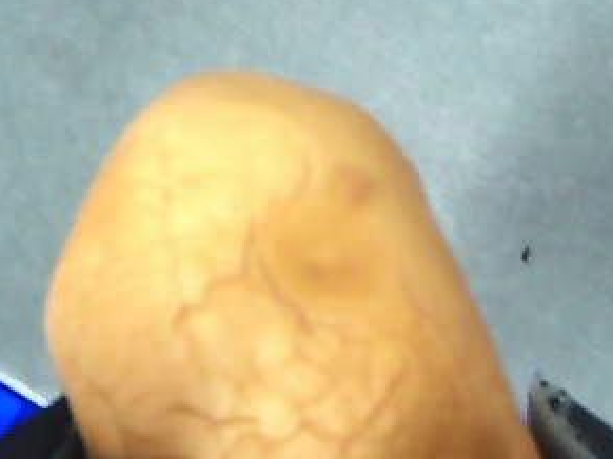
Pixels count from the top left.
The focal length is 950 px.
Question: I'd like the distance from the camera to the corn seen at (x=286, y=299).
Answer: Not visible

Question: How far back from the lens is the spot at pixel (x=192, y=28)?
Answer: 347 millimeters

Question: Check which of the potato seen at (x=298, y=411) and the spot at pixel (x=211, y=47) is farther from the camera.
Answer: The spot at pixel (x=211, y=47)

